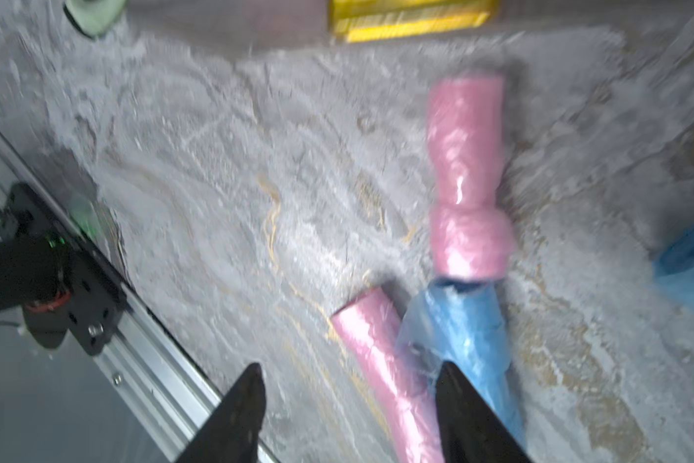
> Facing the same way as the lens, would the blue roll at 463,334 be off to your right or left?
Right.
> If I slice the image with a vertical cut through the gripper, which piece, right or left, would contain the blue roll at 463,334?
Right.
